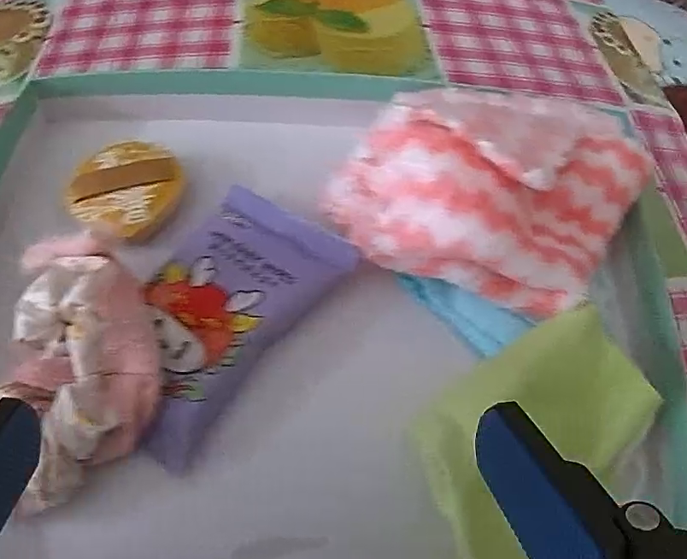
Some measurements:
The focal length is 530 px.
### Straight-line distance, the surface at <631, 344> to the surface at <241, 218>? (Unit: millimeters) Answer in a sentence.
The straight-line distance between the surface at <631, 344> and the surface at <241, 218> is 175 millimetres.

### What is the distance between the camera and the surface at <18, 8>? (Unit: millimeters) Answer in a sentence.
The photo places the surface at <18, 8> at a depth of 288 millimetres.

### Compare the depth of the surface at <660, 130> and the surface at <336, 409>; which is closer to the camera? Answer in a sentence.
Of the two, the surface at <660, 130> and the surface at <336, 409>, the one nearest the camera is the surface at <336, 409>.

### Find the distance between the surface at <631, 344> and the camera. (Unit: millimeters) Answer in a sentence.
From the lens, the surface at <631, 344> is about 203 millimetres away.

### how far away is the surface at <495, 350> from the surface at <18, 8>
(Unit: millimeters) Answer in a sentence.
As the crow flies, the surface at <18, 8> to the surface at <495, 350> is 374 millimetres.

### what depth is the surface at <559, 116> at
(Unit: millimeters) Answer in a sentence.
The estimated depth of the surface at <559, 116> from the camera is 200 millimetres.

